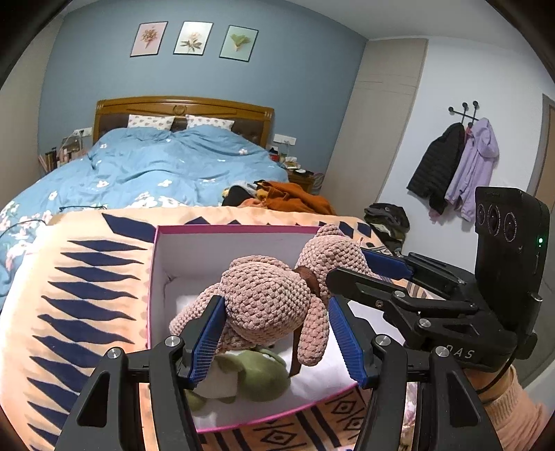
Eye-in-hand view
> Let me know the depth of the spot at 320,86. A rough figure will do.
Roughly 175 cm
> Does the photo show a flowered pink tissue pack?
No
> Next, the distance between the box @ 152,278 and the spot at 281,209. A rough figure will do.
Roughly 51 cm
